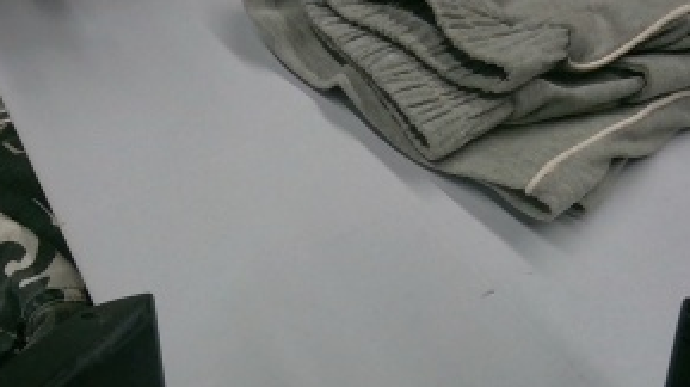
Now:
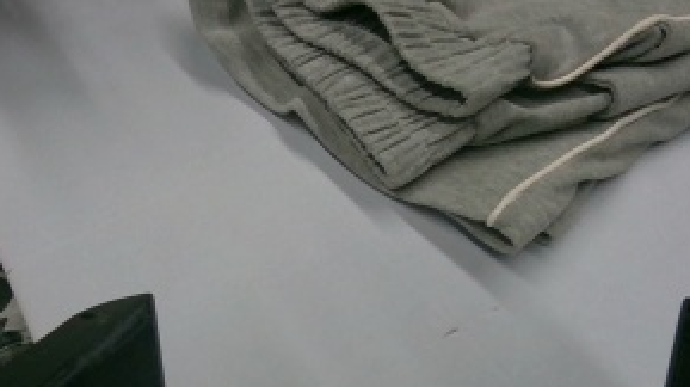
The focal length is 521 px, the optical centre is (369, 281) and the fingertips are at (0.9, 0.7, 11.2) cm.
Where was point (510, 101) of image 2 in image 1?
[548, 80]
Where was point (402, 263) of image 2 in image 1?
[440, 229]
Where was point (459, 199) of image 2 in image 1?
[498, 169]
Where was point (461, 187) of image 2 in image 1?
[499, 159]
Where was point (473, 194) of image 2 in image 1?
[511, 165]
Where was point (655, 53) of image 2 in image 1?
[687, 41]
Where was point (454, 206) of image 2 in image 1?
[493, 176]
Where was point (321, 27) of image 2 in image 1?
[365, 8]
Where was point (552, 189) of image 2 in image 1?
[588, 163]
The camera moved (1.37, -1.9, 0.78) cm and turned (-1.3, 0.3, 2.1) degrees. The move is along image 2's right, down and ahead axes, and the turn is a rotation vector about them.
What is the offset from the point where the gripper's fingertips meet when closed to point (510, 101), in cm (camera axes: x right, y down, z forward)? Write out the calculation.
In image 1: (548, 80)
Lens distortion: small
Without the rotation = (548, 80) rotated by (1.3, -0.3, -2.1) degrees = (539, 60)
Shift in y = 60 − 101 = -41 px
Pixels from centre = 60 − 281 = -221 px
Depth = (focal length × move down − pixels from centre × move ahead) ÷ shift = (521 × (-1.9) − (-221) × 0.78) ÷ (-41) = (-989.9 − (-172.38)) ÷ (-41) = -817.52 ÷ (-41) = 19.9 cm
Right of the camera = (x − centre x) × depth ÷ focal length = (510 − 369) × 19.9 ÷ 521 = 5.4 cm
Down from the camera = (y − centre y) × depth ÷ focal length = (101 − 281) × 19.9 ÷ 521 = -6.9 cm
From the fingertips = (right, down, depth) − fingertips = (5.4, -6.9, 19.9) − (0.9, 0.7, 11.2) = (4.5, -7.6, 8.7) cm
Between the fingers? no
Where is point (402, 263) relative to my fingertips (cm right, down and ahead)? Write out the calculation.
In image 1: (440, 229)
Lens distortion: small
Without the rotation = (440, 229) rotated by (1.3, -0.3, -2.1) degrees = (435, 215)
Shift in y = 215 − 263 = -48 px
Pixels from centre = 215 − 281 = -66 px
Depth = (focal length × move down − pixels from centre × move ahead) ÷ shift = (521 × (-1.9) − (-66) × 0.78) ÷ (-48) = (-989.9 − (-51.48)) ÷ (-48) = -938.42 ÷ (-48) = 19.6 cm
Right of the camera = (x − centre x) × depth ÷ focal length = (402 − 369) × 19.6 ÷ 521 = 1.2 cm
Down from the camera = (y − centre y) × depth ÷ focal length = (263 − 281) × 19.6 ÷ 521 = -0.7 cm
From the fingertips = (right, down, depth) − fingertips = (1.2, -0.7, 19.6) − (0.9, 0.7, 11.2) = (0.3, -1.4, 8.4) cm
Between the fingers? no
